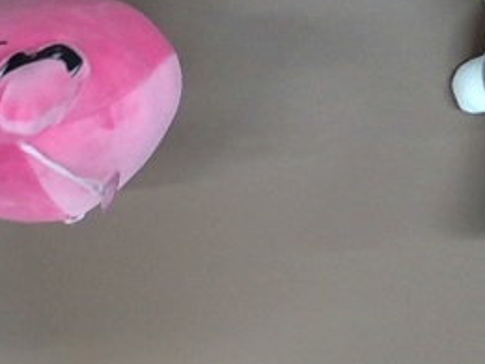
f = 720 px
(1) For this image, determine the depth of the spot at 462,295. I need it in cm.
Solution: 61.1
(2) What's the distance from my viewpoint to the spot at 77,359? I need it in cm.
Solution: 61.6
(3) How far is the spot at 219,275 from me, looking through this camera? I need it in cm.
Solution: 59.2
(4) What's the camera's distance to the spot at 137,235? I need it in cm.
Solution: 57.6
